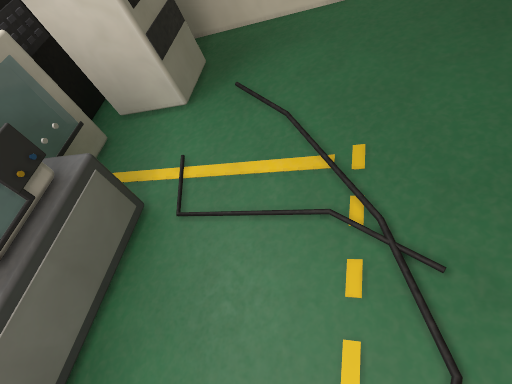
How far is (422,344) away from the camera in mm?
1303

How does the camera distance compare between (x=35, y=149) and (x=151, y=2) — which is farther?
(x=151, y=2)

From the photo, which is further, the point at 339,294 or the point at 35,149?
the point at 35,149

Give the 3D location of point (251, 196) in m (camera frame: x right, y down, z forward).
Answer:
(-0.027, 0.027, 2.038)

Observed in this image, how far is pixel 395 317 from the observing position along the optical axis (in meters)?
1.390

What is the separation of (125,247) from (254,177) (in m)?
0.918

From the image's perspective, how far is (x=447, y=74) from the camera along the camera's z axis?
206.4 centimetres

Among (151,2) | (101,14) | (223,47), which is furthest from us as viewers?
(223,47)

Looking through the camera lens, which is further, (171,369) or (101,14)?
(101,14)

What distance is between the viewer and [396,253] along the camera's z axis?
150.8 centimetres

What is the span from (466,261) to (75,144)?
8.898 feet

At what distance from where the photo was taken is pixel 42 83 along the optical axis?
2.452 metres

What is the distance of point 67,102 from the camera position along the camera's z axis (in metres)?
2.633

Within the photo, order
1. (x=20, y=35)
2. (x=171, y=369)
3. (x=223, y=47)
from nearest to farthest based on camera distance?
(x=171, y=369) → (x=20, y=35) → (x=223, y=47)

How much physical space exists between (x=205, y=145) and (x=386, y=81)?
1303 millimetres

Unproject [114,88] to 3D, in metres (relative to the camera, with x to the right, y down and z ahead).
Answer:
(-1.195, -0.874, 2.869)

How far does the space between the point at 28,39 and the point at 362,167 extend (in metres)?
2.785

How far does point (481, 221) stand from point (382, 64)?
130.7 centimetres

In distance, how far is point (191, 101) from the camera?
2.891 metres

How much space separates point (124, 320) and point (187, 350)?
1.471 feet

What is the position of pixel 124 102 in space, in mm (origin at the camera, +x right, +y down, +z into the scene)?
(-1157, -787, 2987)

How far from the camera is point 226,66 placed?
9.939 ft

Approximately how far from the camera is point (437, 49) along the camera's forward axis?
87.46 inches
